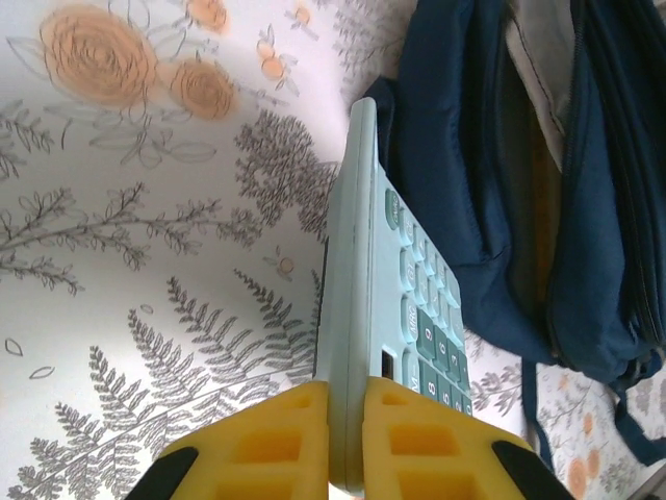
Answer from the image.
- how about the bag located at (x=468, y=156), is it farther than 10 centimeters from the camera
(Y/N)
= Y
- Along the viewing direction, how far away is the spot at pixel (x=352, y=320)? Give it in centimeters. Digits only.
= 9.3
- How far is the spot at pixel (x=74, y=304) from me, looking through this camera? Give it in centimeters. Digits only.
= 14.6
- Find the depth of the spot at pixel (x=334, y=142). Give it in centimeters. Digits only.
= 23.1
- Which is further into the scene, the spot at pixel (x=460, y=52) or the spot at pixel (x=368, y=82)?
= spot at pixel (x=368, y=82)
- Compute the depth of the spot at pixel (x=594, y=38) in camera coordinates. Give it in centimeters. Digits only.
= 21.8
